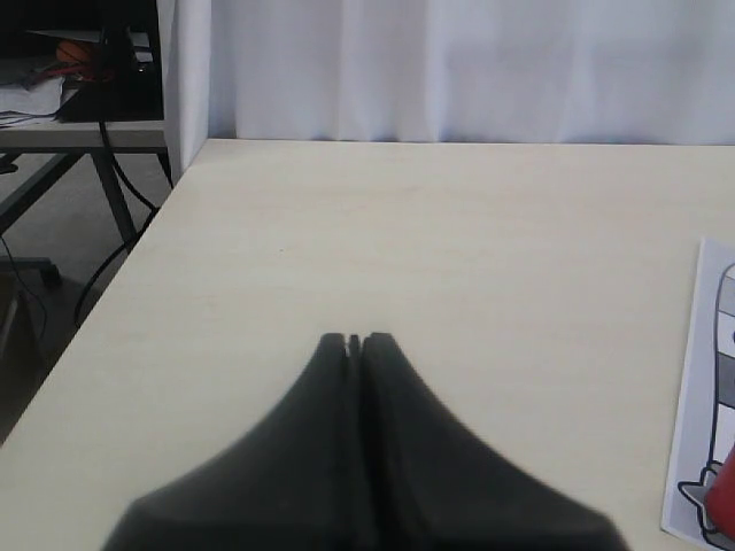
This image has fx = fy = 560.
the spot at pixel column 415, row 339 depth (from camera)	39 cm
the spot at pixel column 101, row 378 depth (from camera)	38 cm
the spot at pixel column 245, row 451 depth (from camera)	7 cm
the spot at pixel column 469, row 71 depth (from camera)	62 cm
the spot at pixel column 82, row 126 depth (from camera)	74 cm
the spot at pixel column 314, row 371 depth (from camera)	10 cm
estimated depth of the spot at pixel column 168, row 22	61 cm
